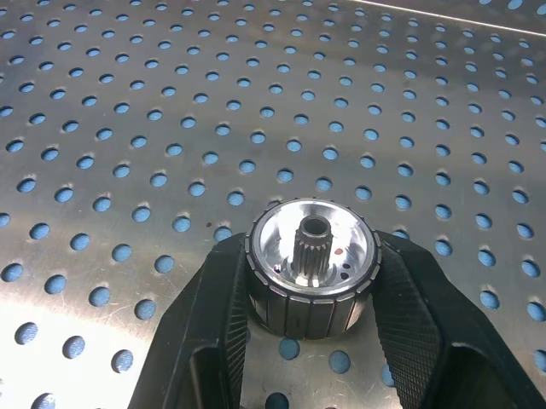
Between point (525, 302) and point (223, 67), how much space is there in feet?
0.552

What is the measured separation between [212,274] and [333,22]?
7.38 inches

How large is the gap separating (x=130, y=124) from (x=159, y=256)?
0.226 ft

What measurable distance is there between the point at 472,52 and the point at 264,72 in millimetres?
127

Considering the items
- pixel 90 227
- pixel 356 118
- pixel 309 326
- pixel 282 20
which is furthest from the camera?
pixel 282 20

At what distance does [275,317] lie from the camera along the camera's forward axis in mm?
96

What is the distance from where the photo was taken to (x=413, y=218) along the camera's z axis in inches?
5.31

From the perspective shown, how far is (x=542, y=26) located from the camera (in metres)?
0.214

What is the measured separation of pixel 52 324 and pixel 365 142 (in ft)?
0.461

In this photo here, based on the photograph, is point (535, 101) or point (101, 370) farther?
point (535, 101)

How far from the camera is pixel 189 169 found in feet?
0.467

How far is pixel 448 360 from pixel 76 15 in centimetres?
24.0

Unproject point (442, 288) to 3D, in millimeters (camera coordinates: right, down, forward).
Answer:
(36, 18, 69)

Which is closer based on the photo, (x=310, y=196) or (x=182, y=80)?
(x=310, y=196)

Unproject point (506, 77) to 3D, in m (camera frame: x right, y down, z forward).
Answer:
(0.136, -0.071, 0.189)

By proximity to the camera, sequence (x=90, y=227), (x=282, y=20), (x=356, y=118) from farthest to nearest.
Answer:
(x=282, y=20) > (x=356, y=118) > (x=90, y=227)

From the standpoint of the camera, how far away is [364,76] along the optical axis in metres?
0.179

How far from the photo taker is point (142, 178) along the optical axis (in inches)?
5.46

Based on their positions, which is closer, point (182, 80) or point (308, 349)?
point (308, 349)

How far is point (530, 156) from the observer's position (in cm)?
15.6

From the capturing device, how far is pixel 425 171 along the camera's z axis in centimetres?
14.8

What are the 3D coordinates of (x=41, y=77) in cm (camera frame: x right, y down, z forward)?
(-11.3, -6.3, 16.8)

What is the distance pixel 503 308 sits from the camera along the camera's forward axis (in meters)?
0.118
